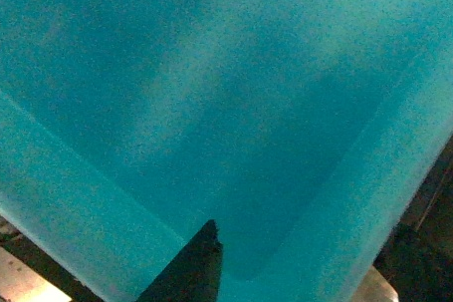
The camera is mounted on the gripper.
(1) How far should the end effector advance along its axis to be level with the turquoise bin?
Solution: About 4.2 inches.
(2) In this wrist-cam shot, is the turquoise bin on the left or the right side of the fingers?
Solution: Left.
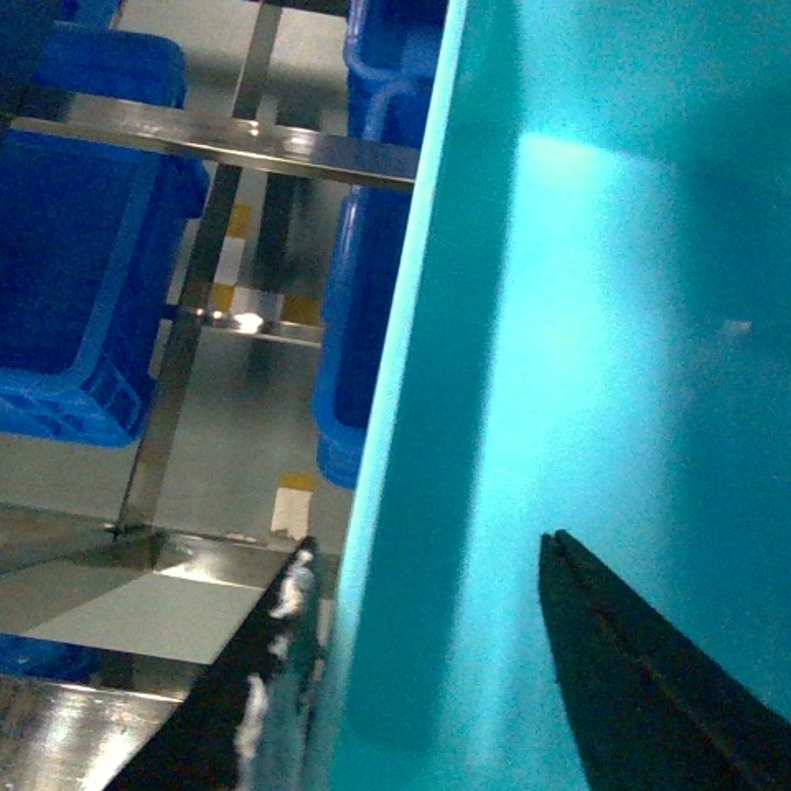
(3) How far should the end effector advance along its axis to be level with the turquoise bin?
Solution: About 4.8 inches.
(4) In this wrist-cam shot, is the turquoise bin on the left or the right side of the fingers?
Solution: Right.
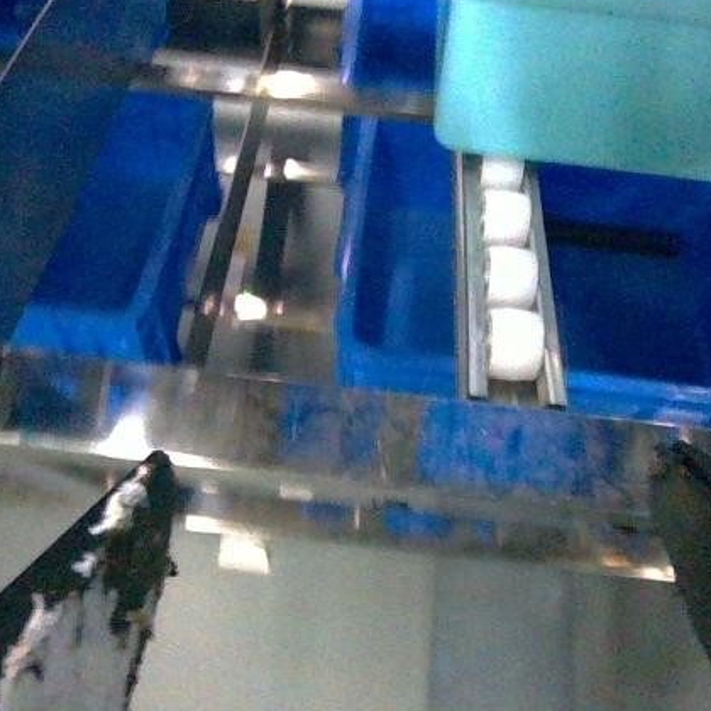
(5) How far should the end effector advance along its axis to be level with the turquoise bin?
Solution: About 8.7 inches.
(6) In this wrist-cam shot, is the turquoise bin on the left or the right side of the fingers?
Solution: Right.
